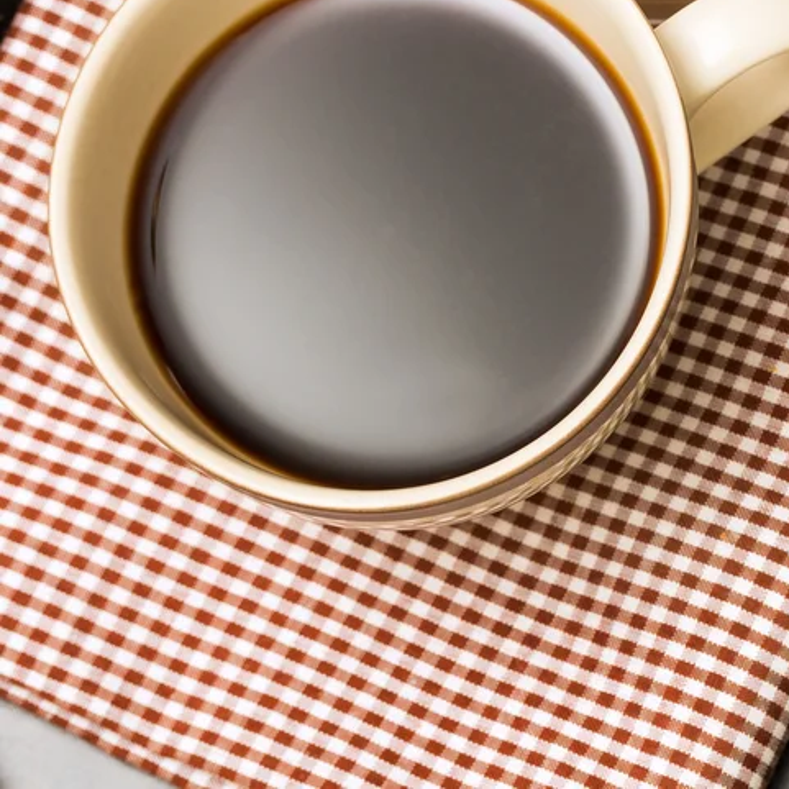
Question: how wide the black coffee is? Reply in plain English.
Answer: The estimated width of the black coffee is 67 mm.

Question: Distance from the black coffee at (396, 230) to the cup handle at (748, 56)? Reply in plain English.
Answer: In the real scene, the cup handle at (748, 56) and the black coffee at (396, 230) are separated by 50 mm, point to point.

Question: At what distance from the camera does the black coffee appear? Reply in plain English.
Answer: The black coffee lies at roughly 246 mm from the camera.

